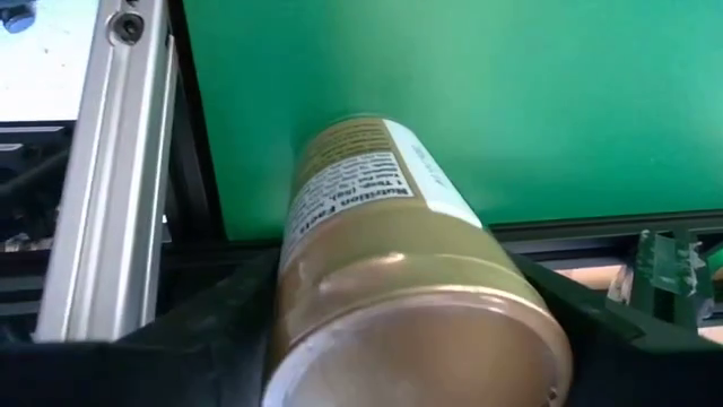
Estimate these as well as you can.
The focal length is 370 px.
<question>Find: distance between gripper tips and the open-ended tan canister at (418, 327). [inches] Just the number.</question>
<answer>1.8</answer>
